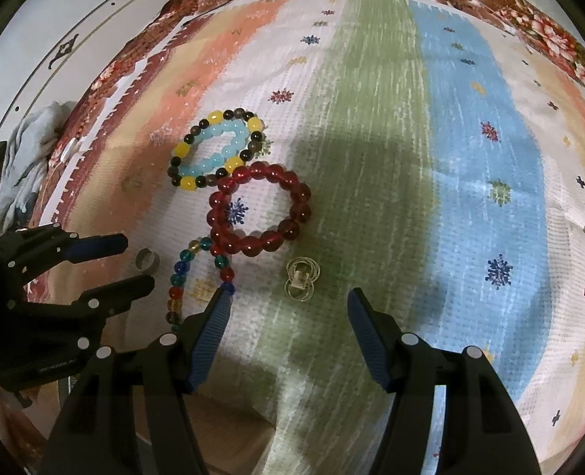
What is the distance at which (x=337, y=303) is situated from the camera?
131 millimetres

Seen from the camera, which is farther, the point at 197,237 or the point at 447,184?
the point at 197,237

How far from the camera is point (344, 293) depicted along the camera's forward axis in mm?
131

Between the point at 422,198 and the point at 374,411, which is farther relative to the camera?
the point at 422,198

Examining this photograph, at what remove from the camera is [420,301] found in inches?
4.69

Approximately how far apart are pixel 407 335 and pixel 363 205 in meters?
0.089

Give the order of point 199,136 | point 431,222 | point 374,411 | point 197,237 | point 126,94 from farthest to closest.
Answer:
point 126,94 > point 199,136 > point 197,237 > point 431,222 > point 374,411

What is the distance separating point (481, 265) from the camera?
11.4 cm

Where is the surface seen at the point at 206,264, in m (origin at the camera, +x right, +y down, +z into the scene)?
(-0.060, 0.019, 0.155)

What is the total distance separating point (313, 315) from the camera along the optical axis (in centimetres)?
13.2

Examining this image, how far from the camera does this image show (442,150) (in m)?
0.140

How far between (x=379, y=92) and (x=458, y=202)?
0.380 ft

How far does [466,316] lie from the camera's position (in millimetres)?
108

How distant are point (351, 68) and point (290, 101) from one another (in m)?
0.076

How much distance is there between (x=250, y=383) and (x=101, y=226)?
0.217 metres

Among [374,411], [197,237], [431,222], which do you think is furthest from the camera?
[197,237]

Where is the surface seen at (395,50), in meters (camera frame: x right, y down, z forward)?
(0.114, -0.206, 0.180)

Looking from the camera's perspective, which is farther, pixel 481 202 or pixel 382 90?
pixel 382 90

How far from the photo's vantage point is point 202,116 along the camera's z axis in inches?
7.91

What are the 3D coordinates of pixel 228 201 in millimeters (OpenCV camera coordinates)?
(-46, -26, 166)

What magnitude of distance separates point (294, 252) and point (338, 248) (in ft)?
0.087

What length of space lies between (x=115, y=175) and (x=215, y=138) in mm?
144

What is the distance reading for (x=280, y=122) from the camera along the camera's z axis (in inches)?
7.00
